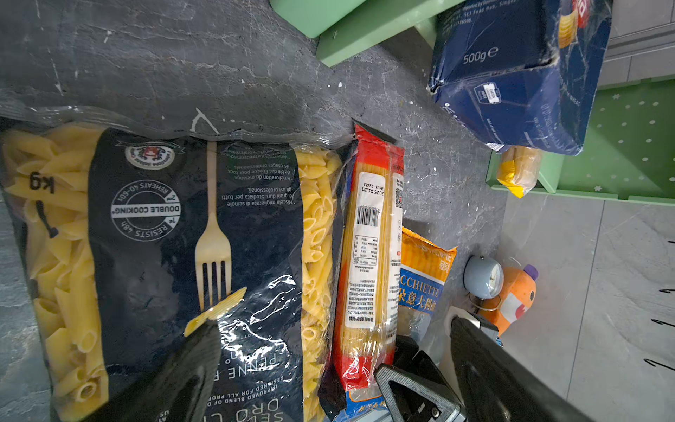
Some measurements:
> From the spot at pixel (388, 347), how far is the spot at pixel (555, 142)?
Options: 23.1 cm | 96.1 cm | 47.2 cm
23.1 cm
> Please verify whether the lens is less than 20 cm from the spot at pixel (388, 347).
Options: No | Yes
No
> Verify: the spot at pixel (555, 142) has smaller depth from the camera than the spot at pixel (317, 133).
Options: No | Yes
Yes
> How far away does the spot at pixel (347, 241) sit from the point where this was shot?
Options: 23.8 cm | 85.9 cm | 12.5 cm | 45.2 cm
23.8 cm
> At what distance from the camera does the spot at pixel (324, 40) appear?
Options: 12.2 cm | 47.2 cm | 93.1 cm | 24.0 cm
24.0 cm
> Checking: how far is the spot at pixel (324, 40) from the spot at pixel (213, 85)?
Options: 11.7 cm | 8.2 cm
11.7 cm
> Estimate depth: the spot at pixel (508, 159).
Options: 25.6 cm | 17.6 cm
25.6 cm
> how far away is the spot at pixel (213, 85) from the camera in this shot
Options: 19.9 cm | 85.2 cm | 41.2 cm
19.9 cm
